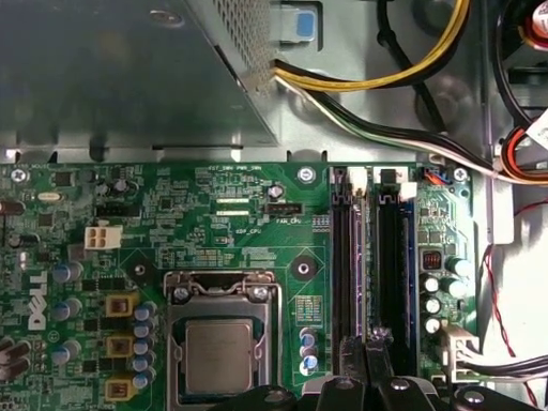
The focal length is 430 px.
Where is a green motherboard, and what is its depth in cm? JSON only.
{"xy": [210, 194], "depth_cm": 19.8}
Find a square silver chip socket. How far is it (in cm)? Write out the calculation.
Location: (216, 354)
Edges: (167, 345), (283, 342)
Apparent size = √((283 − 167)² + (345 − 342)²) = 116 px
True size ≈ 5.1 cm
Distance = focal length × true size ÷ apparent size = 430 × 5.1 ÷ 116 = 18.9 cm
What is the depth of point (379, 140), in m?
0.20
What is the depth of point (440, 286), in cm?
19.2
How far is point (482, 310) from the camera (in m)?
0.21
